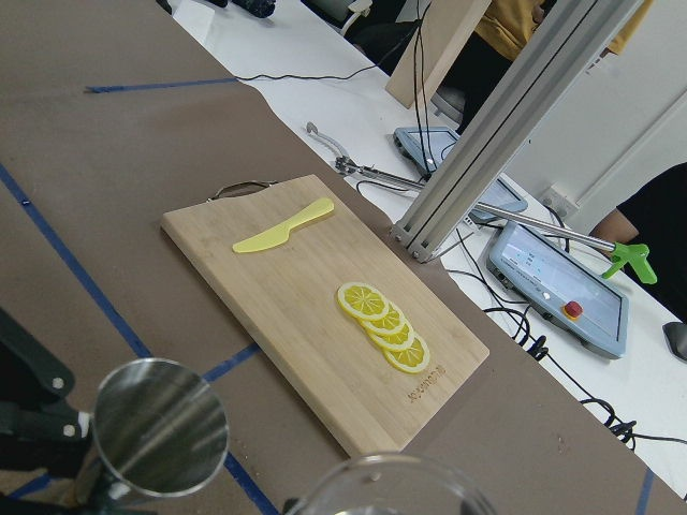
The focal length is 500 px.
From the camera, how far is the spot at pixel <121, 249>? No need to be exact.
Roughly 0.48 m.
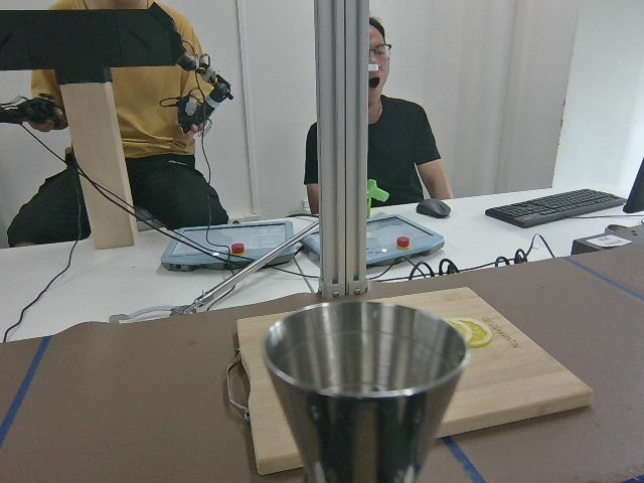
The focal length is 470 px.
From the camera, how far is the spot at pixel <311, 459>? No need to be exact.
Roughly 0.11 m.
